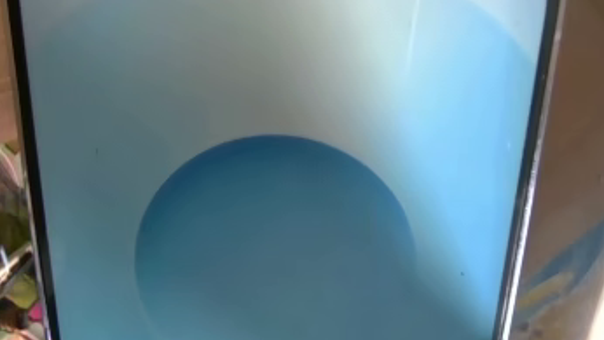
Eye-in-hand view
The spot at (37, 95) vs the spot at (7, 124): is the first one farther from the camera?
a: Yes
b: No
b

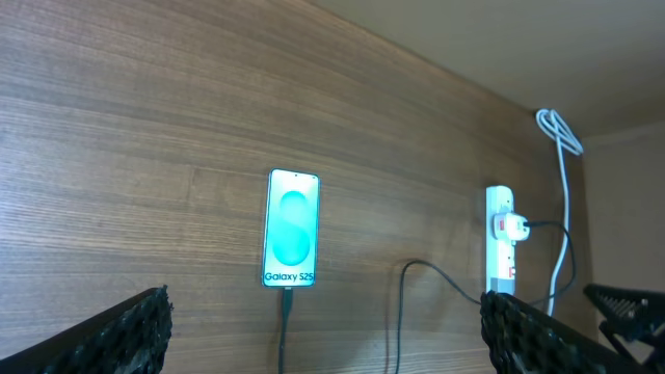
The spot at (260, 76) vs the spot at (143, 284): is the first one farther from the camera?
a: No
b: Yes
b

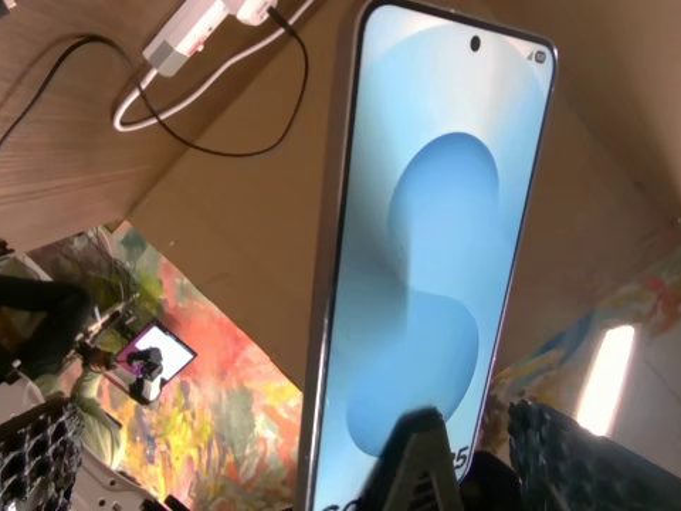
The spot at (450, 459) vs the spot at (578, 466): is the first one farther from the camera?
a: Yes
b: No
a

